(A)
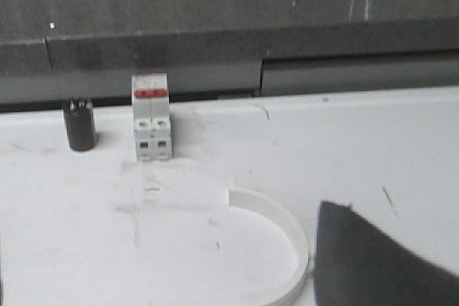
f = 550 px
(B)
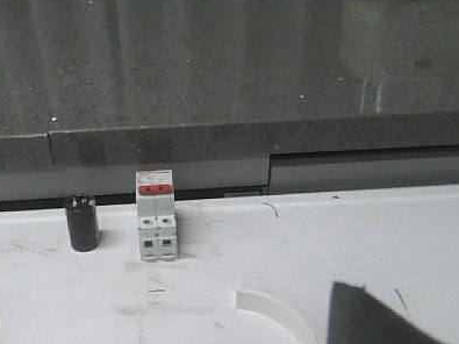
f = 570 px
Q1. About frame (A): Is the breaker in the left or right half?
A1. Left

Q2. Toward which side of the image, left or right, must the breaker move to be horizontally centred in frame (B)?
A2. Right

